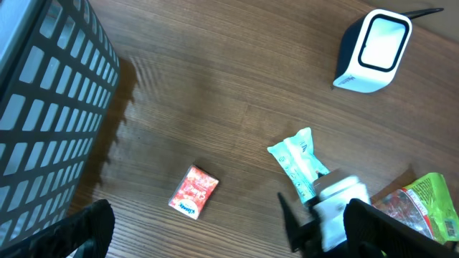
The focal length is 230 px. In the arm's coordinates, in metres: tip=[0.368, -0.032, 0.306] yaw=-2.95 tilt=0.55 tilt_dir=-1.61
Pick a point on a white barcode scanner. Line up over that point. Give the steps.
White barcode scanner: pixel (376, 36)
Spot straight below the gripper: (203, 161)
Error right in the picture ~ 0.278 m
Error up in the picture ~ 0.213 m
Picture right, in the arm's axes = (cos(yaw), sin(yaw)) = (cos(-2.95), sin(-2.95)) = (-0.982, -0.190)
Picture up, in the arm's axes = (-sin(yaw), cos(yaw)) = (0.190, -0.982)
Move = error right * picture right + error up * picture up = 0.278 * (-0.982, -0.190) + 0.213 * (0.190, -0.982) = (-0.233, -0.262) m
New position = tip + move = (0.368, -0.032) + (-0.233, -0.262) = (0.135, -0.294) m
Distance to move = sqrt((-0.233)**2 + (-0.262)**2) = 0.351 m
Lined up to begin with (within 0.02 m)? 0.351 >= 0.02, so no
